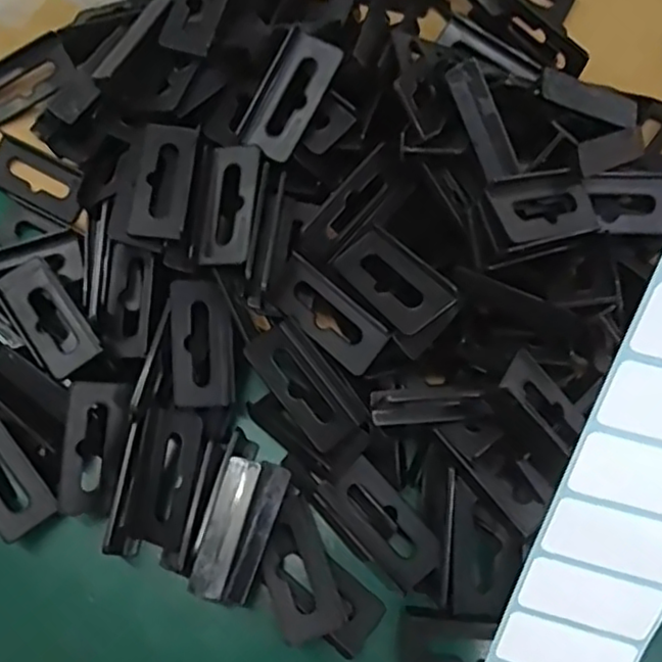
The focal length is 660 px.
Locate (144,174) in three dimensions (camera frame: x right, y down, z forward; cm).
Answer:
(-7.0, -5.9, 24.8)

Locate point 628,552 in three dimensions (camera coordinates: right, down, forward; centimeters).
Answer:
(6.6, 4.9, 14.6)

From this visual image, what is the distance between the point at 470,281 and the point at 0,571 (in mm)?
205

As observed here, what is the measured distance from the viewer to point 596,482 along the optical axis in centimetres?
14.1

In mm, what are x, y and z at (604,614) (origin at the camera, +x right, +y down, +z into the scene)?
(63, 66, 153)

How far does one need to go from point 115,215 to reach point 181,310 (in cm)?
4.2

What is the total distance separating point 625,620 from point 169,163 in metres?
0.209

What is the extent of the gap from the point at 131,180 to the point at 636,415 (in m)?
0.195

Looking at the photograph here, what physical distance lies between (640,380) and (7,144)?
265mm

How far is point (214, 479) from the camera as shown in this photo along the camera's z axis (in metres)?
0.230

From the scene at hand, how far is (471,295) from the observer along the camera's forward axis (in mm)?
224

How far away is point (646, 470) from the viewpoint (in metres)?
0.139

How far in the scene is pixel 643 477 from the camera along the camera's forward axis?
0.459ft

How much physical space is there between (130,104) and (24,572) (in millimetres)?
185

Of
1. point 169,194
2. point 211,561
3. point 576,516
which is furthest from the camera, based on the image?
point 169,194

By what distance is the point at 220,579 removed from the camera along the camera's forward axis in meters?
0.216

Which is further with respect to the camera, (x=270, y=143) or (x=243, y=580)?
(x=270, y=143)

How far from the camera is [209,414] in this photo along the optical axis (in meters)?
0.244

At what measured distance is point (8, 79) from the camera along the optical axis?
0.952 ft

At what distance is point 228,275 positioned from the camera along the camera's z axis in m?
0.247

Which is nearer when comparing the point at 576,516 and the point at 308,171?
the point at 576,516

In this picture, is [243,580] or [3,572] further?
[3,572]

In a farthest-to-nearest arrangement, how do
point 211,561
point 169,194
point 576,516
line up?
point 169,194, point 211,561, point 576,516
